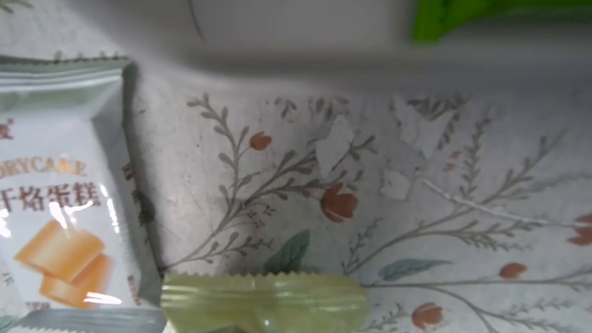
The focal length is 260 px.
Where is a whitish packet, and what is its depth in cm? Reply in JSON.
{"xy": [29, 121], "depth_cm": 6.7}
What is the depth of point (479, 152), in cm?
7.8
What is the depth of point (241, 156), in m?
0.083
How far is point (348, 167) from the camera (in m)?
0.082
